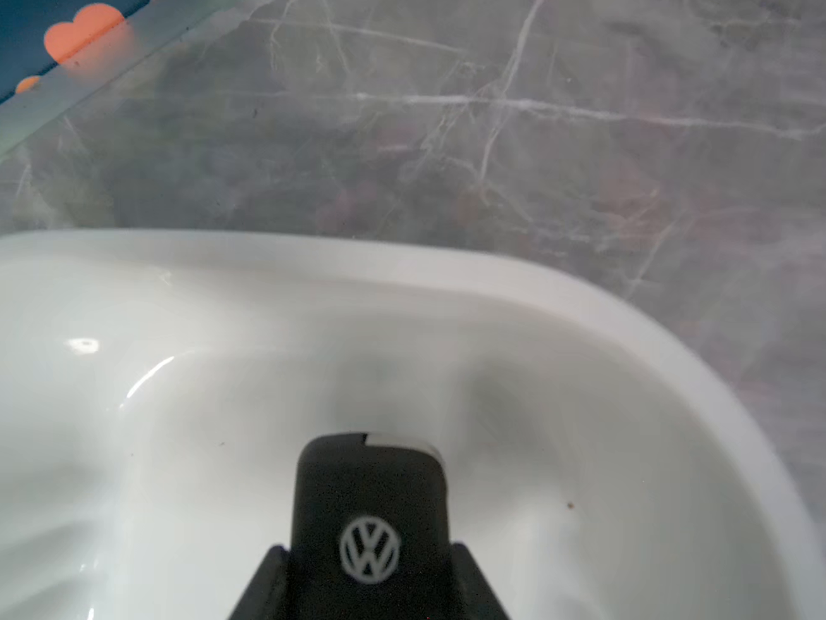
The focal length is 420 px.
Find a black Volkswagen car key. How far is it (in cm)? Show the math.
Position in the image: (369, 533)
Opposite edges: (289, 574), (448, 575)
Apparent size = sqrt((448 - 289)**2 + (575 - 574)**2) = 159 px
Real size ~ 2.9 cm
Distance from the camera = focal length * real size / apparent size = 420 * 2.9 / 159 = 7.7 cm
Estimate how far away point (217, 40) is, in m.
0.15
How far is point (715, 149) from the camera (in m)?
0.12
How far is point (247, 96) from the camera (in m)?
0.15
